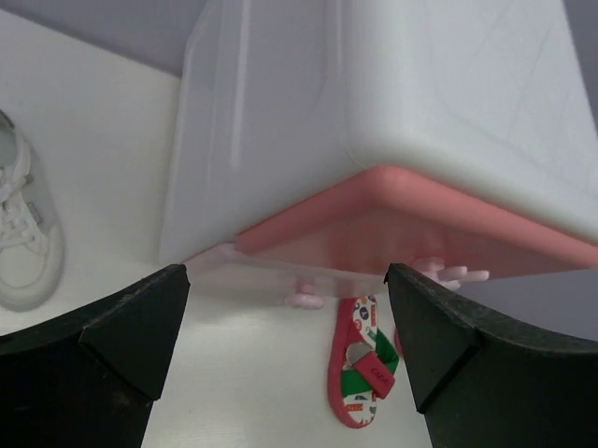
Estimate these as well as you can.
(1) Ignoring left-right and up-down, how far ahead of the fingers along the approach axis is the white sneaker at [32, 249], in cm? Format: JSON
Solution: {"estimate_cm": 17}
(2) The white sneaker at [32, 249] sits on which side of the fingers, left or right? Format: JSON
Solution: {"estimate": "left"}
